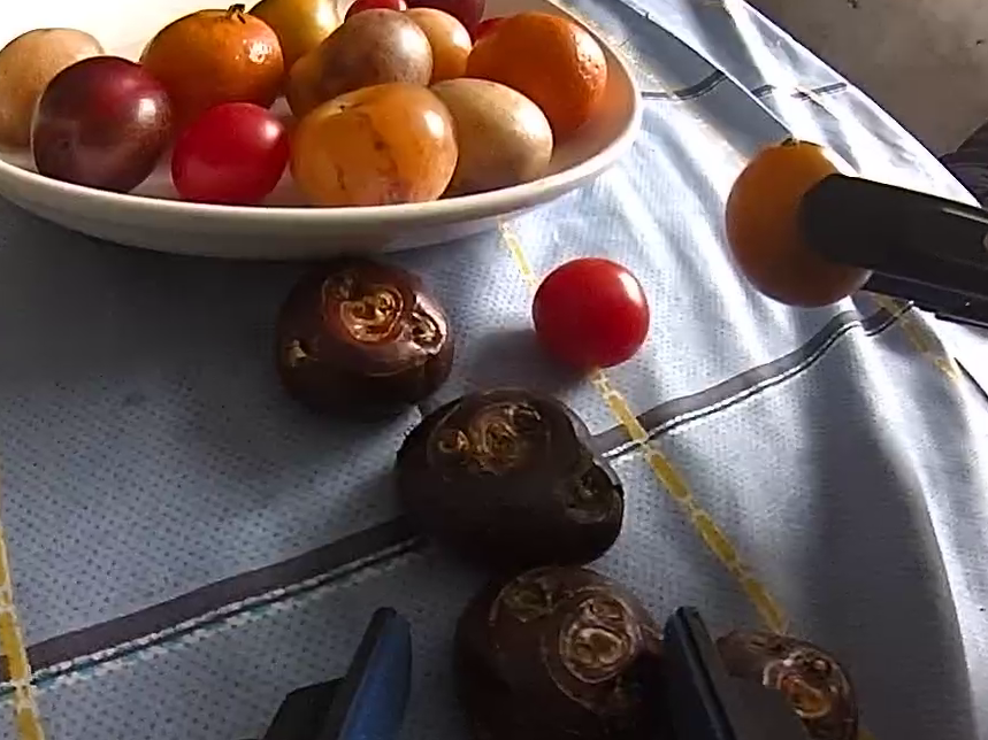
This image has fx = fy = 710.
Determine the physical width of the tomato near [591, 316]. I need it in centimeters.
around 3.1 centimeters
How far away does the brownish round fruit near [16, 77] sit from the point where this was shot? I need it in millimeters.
around 144 millimeters
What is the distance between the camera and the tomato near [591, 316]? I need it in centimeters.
around 17.8 centimeters
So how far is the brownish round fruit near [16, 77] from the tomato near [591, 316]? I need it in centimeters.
around 18.6 centimeters
